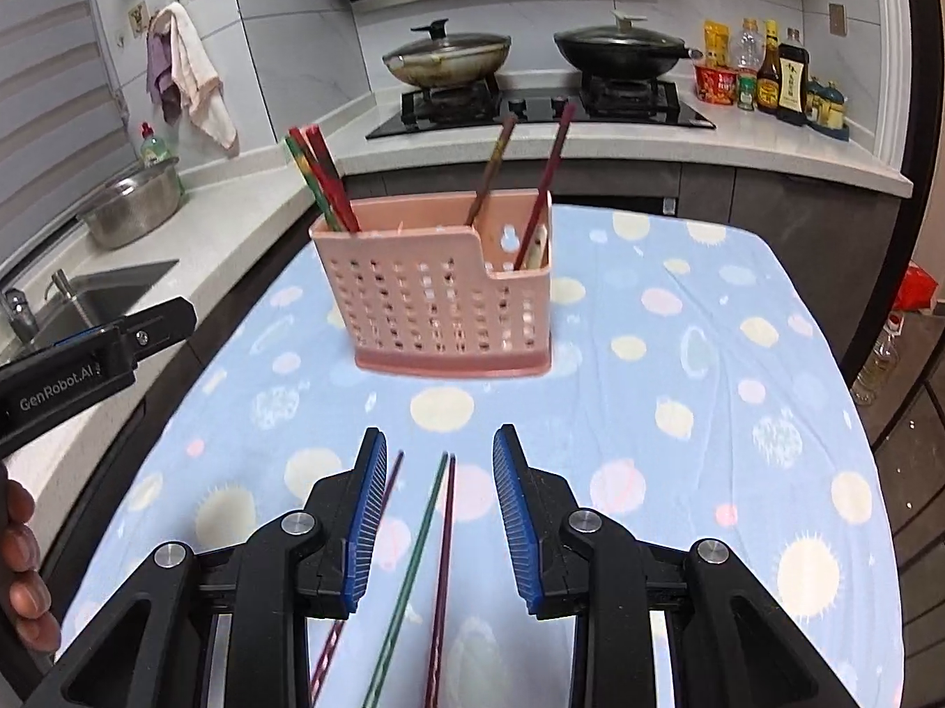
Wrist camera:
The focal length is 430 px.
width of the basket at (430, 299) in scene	17.6 cm.
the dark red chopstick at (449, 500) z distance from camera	29.1 cm.
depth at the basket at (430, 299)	33.5 cm.
